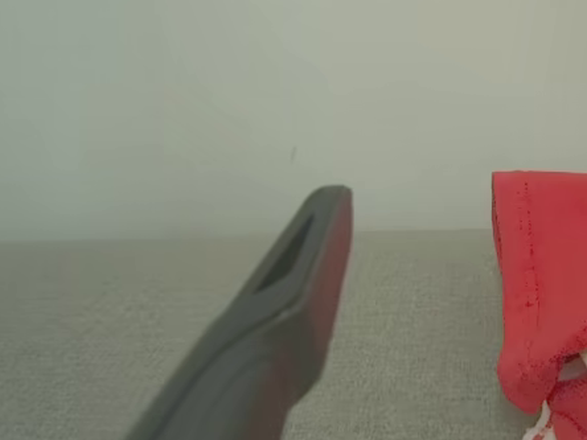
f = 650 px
<question>Compute the depth of the spot at (208, 45) in camera coordinates. Report lengths in cm. Number only.</question>
<answer>57.5</answer>
<question>Camera-to-spot at (500, 369) range? Report lengths in cm. Number only.</question>
<answer>24.8</answer>
<question>Which one is farther, camera-wise: the spot at (150, 305) or the spot at (414, 222)?</question>
<answer>spot at (414, 222)</answer>
<question>Estimate depth: the spot at (82, 4). Report lengths in cm. Number only.</question>
<answer>58.7</answer>
<question>How far from the camera would you say the spot at (353, 328) is? Report lengths in cm. Number only.</question>
<answer>33.9</answer>
